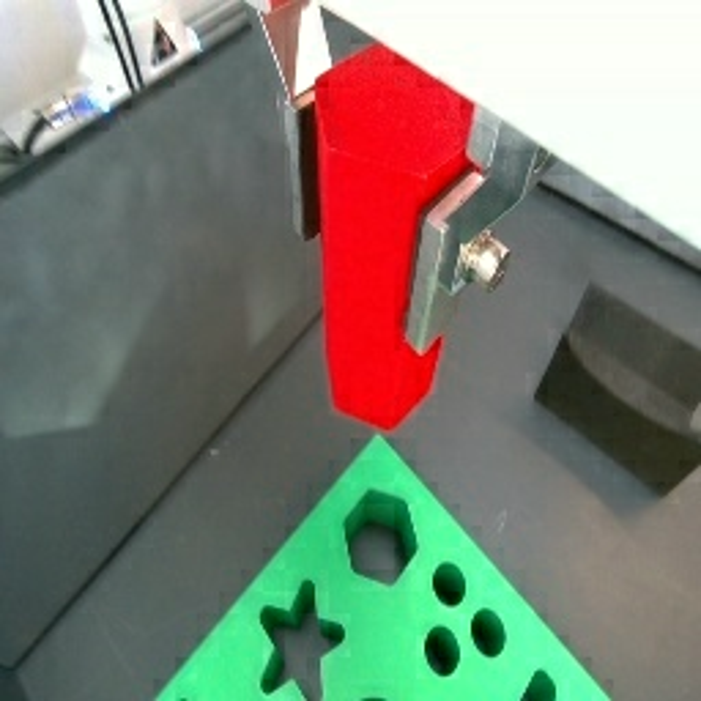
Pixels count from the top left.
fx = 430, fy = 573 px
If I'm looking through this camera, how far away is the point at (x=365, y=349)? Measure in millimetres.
158 millimeters
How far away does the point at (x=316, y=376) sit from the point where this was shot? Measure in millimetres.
427 millimeters
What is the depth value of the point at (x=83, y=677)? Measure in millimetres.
312 millimeters
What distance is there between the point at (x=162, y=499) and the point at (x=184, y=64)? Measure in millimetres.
287 millimeters
